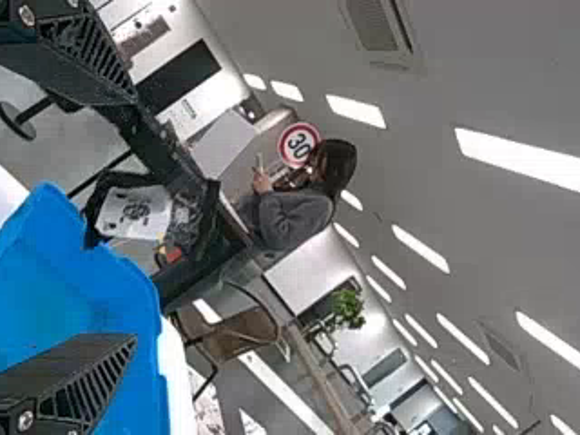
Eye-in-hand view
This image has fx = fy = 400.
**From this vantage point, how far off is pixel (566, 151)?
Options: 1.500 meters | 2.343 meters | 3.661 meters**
2.343 meters

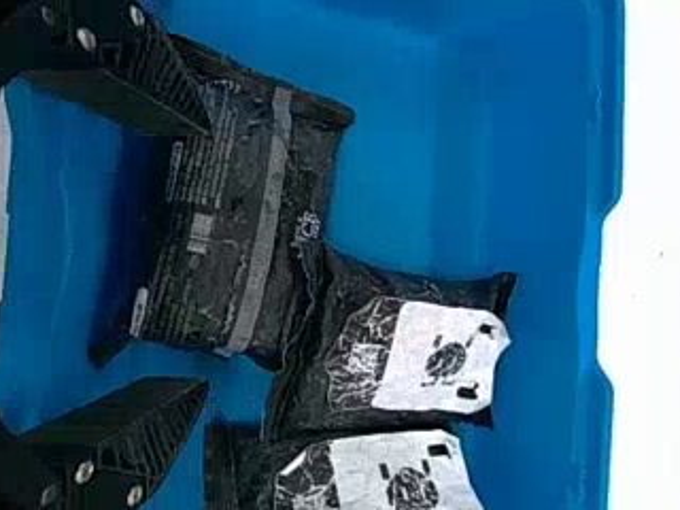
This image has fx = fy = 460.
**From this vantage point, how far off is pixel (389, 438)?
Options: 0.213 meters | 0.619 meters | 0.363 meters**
0.213 meters

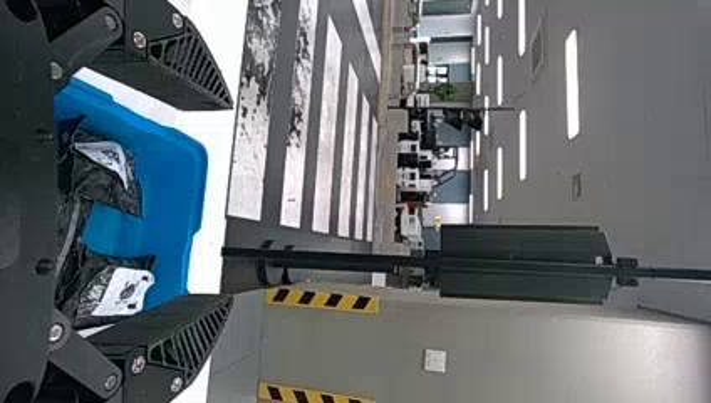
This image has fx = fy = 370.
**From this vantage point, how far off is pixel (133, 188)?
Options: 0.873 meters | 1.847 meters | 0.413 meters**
0.413 meters

